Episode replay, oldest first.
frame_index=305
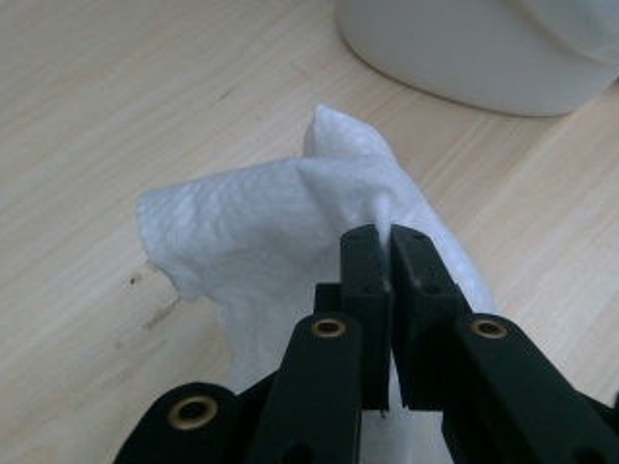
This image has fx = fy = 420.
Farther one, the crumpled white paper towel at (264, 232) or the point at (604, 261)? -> My answer is the point at (604, 261).
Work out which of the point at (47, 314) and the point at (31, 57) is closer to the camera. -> The point at (47, 314).
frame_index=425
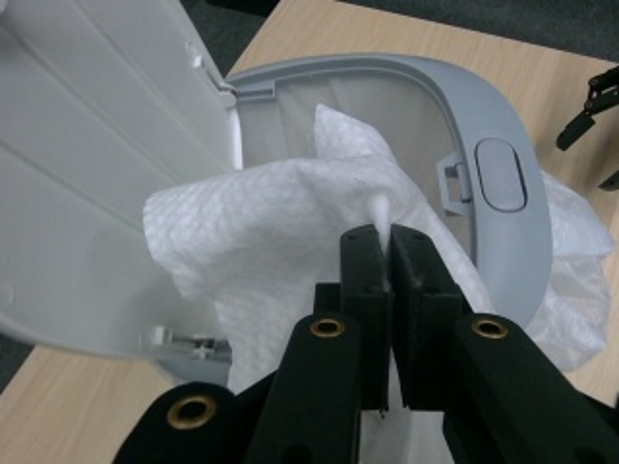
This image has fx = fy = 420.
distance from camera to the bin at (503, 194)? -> It's about 19.2 centimetres away.
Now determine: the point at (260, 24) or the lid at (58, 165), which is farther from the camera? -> That would be the point at (260, 24).
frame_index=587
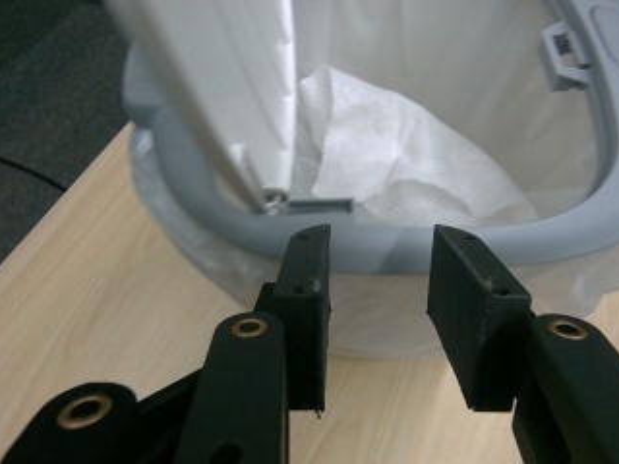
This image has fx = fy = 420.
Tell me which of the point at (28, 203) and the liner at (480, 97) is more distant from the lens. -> Looks like the point at (28, 203).
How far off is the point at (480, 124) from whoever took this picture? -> Roughly 25.5 centimetres from the viewpoint.
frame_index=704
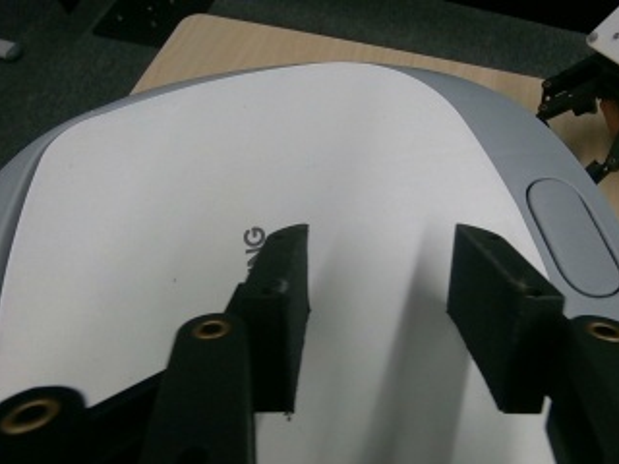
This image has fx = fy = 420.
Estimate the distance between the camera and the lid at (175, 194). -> 14.1 centimetres from the camera.
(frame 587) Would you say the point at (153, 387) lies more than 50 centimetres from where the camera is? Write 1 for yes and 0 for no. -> 0
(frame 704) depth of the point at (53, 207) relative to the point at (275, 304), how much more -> Roughly 6.9 centimetres farther from the camera.
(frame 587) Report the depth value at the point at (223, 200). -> Its depth is about 14.1 centimetres.
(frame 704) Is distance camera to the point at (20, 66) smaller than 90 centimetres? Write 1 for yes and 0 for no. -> 0
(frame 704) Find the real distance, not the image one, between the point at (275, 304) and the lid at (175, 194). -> My estimate is 8.3 centimetres.
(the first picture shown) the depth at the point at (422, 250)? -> Roughly 9.1 centimetres from the viewpoint.
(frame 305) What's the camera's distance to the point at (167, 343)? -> Somewhere near 21.1 centimetres.
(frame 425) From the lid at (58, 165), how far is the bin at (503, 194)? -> Roughly 17.9 centimetres.
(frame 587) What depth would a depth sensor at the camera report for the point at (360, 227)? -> I'd say 12.5 centimetres.
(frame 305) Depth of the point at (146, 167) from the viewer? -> Its depth is about 24.5 centimetres.
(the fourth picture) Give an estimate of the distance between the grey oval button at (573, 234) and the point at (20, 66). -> Around 191.7 centimetres, point to point.
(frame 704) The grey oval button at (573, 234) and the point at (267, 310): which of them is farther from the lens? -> My answer is the grey oval button at (573, 234).
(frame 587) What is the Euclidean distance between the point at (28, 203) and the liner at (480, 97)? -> About 138.5 centimetres.
